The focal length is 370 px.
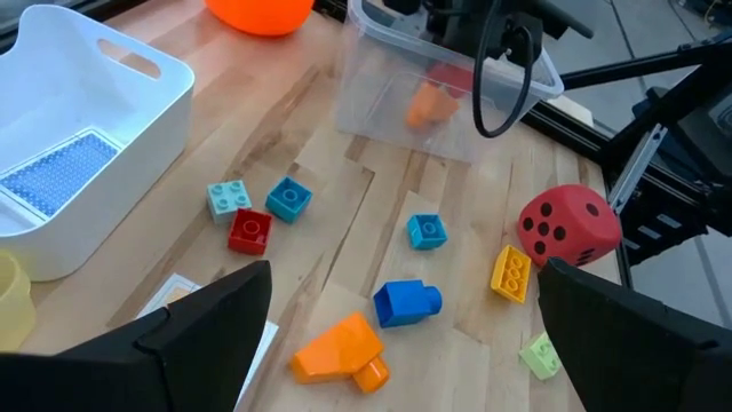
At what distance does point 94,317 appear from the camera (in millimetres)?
262

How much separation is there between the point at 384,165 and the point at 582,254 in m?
0.25

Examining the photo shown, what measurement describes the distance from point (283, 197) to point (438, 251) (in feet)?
0.59

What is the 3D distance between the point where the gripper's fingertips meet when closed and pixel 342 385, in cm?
22.5

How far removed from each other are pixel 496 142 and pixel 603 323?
53.5 centimetres

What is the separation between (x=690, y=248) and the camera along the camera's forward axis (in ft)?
7.87

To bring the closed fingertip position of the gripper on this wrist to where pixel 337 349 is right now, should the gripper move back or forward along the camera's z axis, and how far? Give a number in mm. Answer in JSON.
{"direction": "forward", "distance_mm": 171}

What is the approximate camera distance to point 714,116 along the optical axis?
2050 mm

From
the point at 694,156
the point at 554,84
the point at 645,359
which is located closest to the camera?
the point at 645,359

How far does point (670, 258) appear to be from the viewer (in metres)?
2.26

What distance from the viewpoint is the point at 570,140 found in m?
0.65

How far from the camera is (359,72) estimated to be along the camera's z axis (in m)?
0.40

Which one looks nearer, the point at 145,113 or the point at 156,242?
the point at 156,242

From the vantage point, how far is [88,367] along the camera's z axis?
46 mm

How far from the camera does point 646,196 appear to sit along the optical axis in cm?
67.3

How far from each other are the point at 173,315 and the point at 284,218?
287mm

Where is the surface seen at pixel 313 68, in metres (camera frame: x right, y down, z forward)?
(-0.077, -0.198, 0.515)

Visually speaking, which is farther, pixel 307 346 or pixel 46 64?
pixel 46 64

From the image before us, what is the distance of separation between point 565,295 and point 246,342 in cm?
7.9

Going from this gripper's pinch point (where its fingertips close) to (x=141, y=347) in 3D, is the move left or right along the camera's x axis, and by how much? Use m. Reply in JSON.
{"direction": "left", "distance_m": 0.047}

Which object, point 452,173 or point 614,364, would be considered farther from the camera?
point 452,173

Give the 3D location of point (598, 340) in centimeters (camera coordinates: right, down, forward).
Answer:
(5.0, 2.8, 8.0)

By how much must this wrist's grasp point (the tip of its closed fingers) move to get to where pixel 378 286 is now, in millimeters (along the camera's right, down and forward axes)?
(-1, 55, 249)

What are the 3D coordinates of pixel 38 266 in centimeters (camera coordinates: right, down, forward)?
(-21.5, 3.6, 23.8)

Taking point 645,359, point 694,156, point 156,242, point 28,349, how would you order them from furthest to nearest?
point 694,156 > point 156,242 > point 28,349 > point 645,359

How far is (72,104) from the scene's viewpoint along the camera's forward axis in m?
0.34

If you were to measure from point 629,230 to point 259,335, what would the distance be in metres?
0.83
